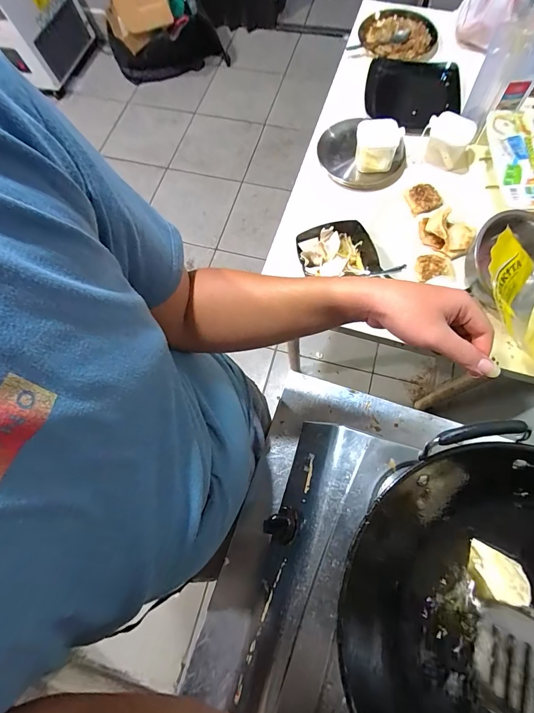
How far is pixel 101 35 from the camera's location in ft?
6.22

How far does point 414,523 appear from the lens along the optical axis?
15.46 inches

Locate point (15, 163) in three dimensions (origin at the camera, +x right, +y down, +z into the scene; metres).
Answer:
(-0.127, -0.101, 0.186)

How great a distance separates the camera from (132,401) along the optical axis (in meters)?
0.24

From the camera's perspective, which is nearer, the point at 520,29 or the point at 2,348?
the point at 2,348

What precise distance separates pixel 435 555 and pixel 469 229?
57.6 cm

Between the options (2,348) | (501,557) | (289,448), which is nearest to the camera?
(2,348)

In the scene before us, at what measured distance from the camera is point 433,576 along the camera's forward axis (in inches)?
14.35

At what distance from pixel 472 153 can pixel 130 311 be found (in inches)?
34.32

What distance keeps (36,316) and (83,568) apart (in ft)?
0.53

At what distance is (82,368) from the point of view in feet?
0.68

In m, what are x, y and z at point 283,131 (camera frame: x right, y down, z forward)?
(0.108, -1.183, 1.716)

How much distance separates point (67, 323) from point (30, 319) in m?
0.02

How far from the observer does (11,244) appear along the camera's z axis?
179 mm

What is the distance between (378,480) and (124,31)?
240.2 cm

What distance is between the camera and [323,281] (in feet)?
1.07

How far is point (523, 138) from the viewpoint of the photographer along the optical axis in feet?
1.98

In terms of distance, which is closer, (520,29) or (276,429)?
(276,429)

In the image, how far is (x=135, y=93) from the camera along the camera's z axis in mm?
1973

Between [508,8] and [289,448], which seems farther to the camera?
[508,8]

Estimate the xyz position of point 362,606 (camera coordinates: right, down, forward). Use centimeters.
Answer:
(11.0, 27.2, 37.8)

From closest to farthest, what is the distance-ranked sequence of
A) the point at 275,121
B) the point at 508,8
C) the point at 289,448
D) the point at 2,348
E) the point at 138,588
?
the point at 2,348 < the point at 138,588 < the point at 289,448 < the point at 508,8 < the point at 275,121

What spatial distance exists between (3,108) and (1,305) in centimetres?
10.2
